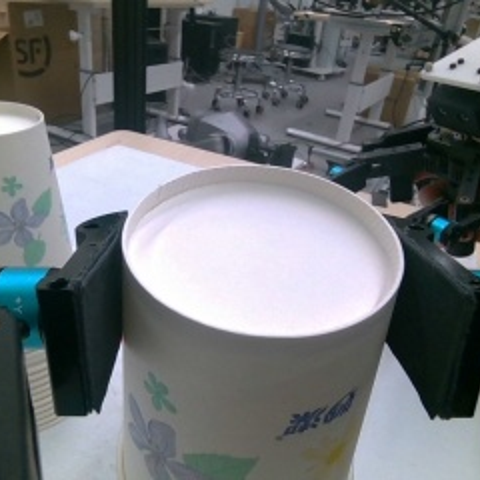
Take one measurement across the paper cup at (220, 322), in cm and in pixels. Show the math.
Physical size ≈ 5.0 cm
Opposite edges: (124, 322), (386, 324)
Size in pixels = √((386 - 124)² + (324 - 322)²) = 262 px
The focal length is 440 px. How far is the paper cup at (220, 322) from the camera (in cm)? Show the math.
Distance = focal length × physical size / size in pixels = 440 × 5.0 / 262 = 8.4 cm
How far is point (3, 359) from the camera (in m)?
0.060
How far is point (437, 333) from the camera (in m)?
0.081
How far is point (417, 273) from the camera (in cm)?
8.7
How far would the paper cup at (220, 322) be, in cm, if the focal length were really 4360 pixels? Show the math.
Distance = focal length × physical size / size in pixels = 4360 × 5.0 / 262 = 83.2 cm
